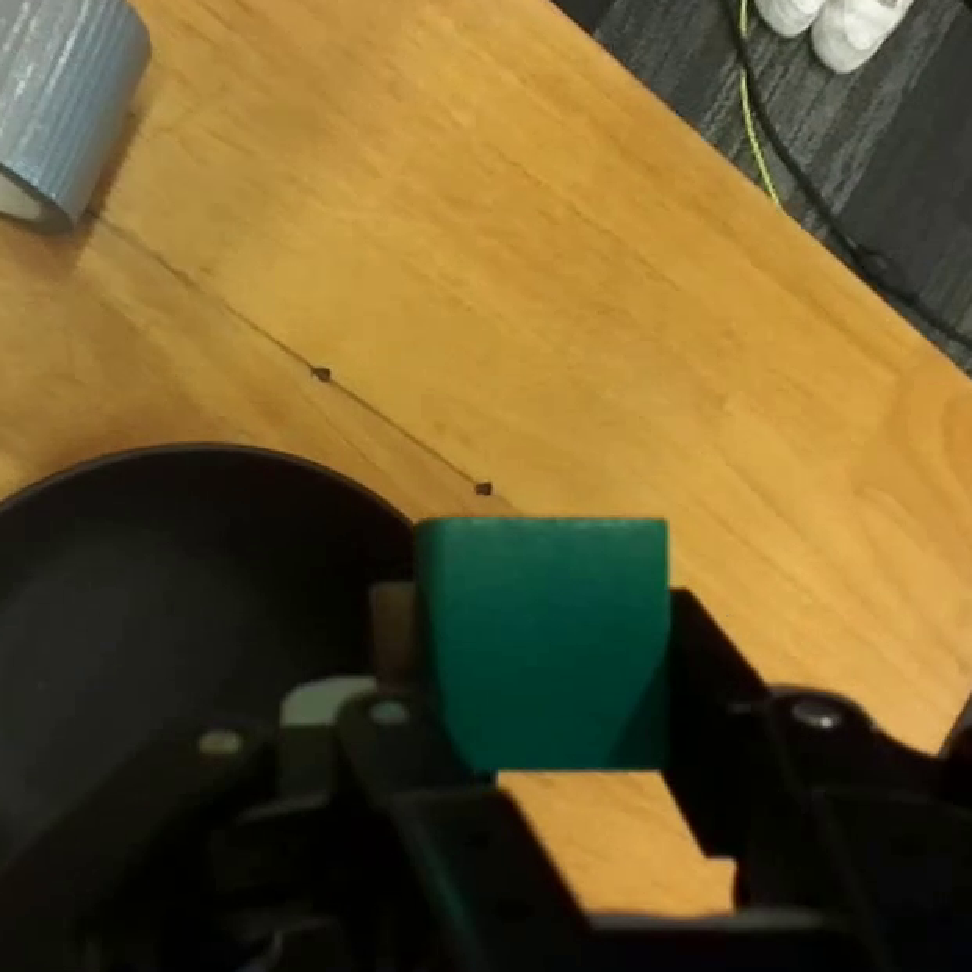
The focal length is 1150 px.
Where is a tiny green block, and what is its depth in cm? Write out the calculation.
Position in the image: (537, 587)
Edge pixels: (542, 518), (545, 768)
Apparent size = sqrt((545 - 542)^2 + (768 - 518)^2) = 250 px
Actual size: about 3.3 cm
Distance from the camera = focal length * actual size / apparent size = 1150 * 3.3 / 250 = 15.2 cm
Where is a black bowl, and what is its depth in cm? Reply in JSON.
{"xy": [141, 600], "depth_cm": 34.4}
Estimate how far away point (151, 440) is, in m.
0.347
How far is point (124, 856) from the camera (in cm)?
10.1
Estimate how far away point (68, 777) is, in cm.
34.3
